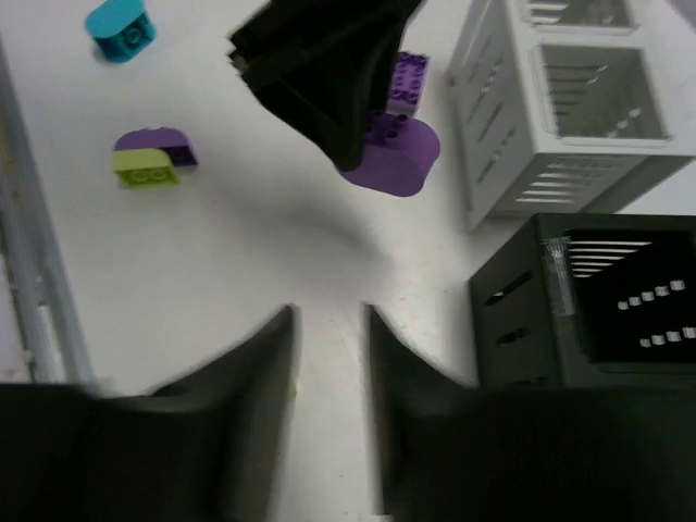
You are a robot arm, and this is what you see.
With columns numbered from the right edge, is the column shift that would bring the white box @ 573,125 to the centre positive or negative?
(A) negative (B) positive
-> B
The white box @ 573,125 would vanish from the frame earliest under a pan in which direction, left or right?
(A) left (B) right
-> A
